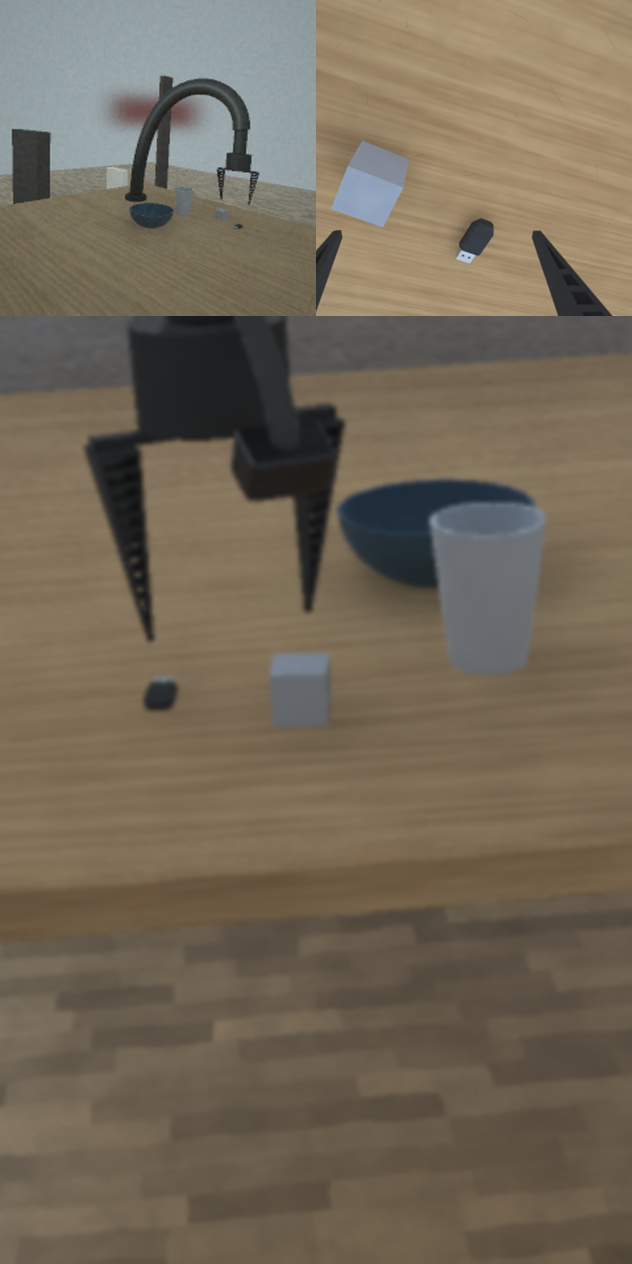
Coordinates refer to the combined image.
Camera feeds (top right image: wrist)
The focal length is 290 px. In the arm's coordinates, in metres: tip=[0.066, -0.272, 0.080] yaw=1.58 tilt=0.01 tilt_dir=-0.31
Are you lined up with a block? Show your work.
Block: pixel (371, 184)
Going straight down, the gripper lands at: (438, 164)
Error right in the image ~ -0.037 m
Error up in the image ~ 0.005 m, after correcting for the viewing angle (in raw pixels, the point is below the landing spot)
Image right, in the arm's axes = (cos(yaw), sin(yaw)) = (cos(1.58), sin(1.58)) = (-0.009, 1.000)
Image up, in the arm's axes = (-sin(yaw), cos(yaw)) = (-1.000, -0.009)
Move = error right * image right + error up * image up = -0.037 * (-0.009, 1.000) + 0.005 * (-1.000, -0.009) = (-0.005, -0.037) m
New position = tip + move = (0.066, -0.272) + (-0.005, -0.037) = (0.061, -0.309) m
Distance to move = sqrt((-0.005)**2 + (-0.037)**2) = 0.037 m
Lined up (within 0.02 m)? 0.037 >= 0.02, so no
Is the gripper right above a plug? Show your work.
Plug: pixel (475, 240)
Going straight down, the gripper lands at: (438, 164)
Error right in the image ~ 0.027 m
Error up in the image ~ -0.057 m
Image right, in the arm's axes = (cos(yaw), sin(yaw)) = (cos(1.58), sin(1.58)) = (-0.009, 1.000)
Image up, in the arm's axes = (-sin(yaw), cos(yaw)) = (-1.000, -0.009)
Move = error right * image right + error up * image up = 0.027 * (-0.009, 1.000) + (-0.057) * (-1.000, -0.009) = (0.057, 0.028) m
New position = tip + move = (0.066, -0.272) + (0.057, 0.028) = (0.123, -0.244) m
Distance to move = sqrt(0.057**2 + 0.028**2) = 0.064 m
Lined up (within 0.02 m)? 0.064 >= 0.02, so no
